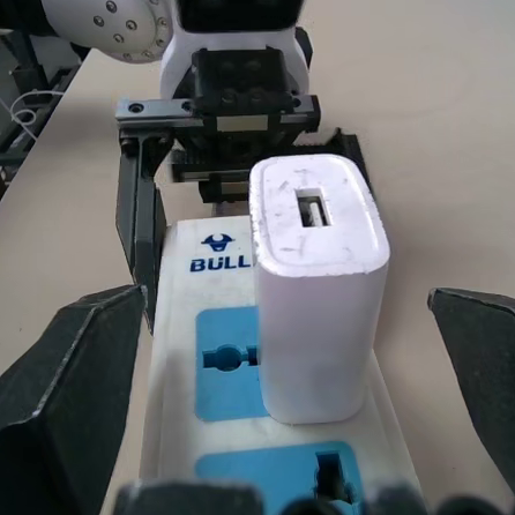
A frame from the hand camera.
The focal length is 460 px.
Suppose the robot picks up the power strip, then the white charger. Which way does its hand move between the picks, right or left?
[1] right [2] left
1
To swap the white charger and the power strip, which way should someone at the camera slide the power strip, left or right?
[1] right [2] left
1
